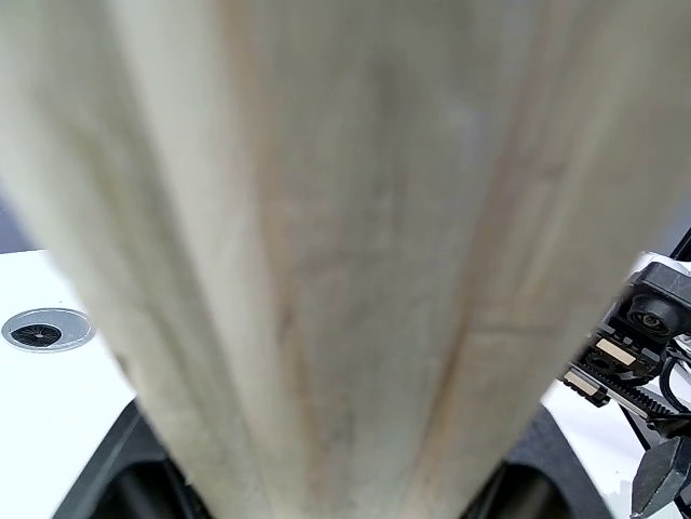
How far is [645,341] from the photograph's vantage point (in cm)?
19.1

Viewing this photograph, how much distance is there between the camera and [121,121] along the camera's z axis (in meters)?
0.039

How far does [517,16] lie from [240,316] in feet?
0.152

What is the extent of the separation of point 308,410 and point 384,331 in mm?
18

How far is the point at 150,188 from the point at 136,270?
0.011 meters

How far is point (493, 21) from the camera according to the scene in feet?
0.110

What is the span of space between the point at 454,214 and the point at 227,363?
37 millimetres

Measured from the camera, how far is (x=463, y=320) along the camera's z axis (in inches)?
1.74

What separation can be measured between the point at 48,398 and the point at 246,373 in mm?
254

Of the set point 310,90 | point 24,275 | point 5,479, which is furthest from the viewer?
point 24,275

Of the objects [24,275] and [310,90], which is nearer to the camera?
[310,90]

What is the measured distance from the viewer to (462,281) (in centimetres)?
4.2

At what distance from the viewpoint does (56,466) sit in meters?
0.182

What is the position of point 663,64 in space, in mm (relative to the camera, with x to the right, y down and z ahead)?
(36, -25, 36)

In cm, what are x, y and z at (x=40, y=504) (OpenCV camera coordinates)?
(-15.7, 11.4, 16.3)

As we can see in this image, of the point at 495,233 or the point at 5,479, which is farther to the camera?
the point at 5,479

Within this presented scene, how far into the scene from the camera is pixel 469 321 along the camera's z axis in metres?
0.044

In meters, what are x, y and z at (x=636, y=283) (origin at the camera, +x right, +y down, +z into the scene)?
(0.163, 0.000, 0.184)

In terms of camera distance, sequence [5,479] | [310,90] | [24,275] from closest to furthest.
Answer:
[310,90], [5,479], [24,275]

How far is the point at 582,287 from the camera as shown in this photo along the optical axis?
45mm

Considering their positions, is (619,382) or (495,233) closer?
(495,233)

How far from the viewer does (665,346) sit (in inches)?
7.32
